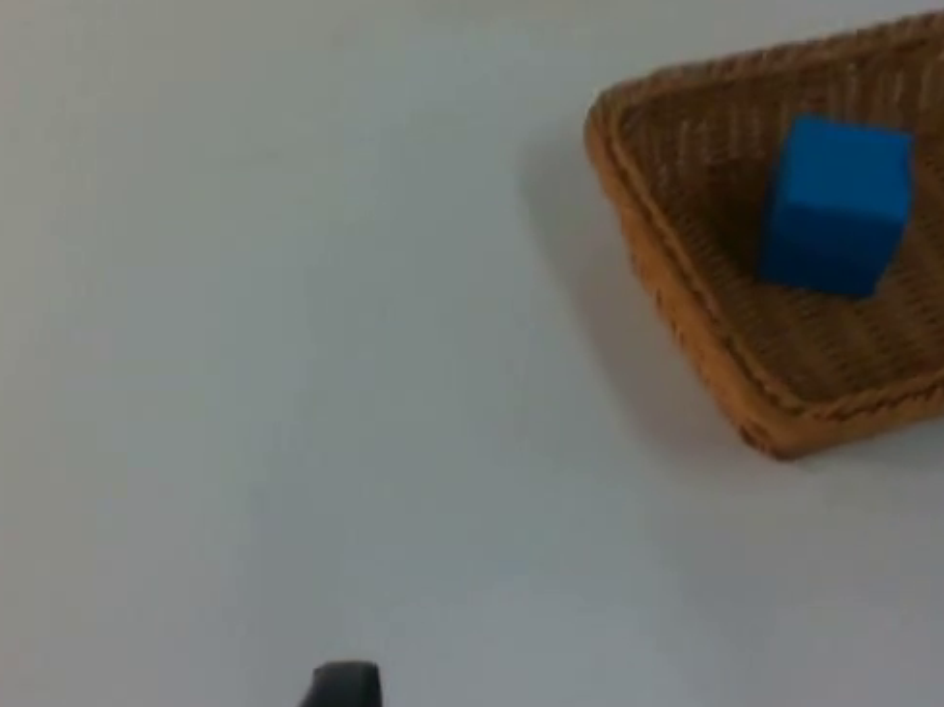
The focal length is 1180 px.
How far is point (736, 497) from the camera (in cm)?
48.8
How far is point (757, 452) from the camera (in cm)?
50.0
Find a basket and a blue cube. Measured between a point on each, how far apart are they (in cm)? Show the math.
Basket: pixel (811, 371), depth ~ 50.5 cm
Blue cube: pixel (840, 205), depth ~ 48.4 cm
Offset in the image plane ~ 6.7 cm
Depth offset = 50.5 - 48.4 = 2.1 cm
Straight-line distance = sqrt(offset in the image plane**2 + depth offset**2) = sqrt(6.7**2 + 2.1**2) = 7.0 cm
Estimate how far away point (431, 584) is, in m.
0.465
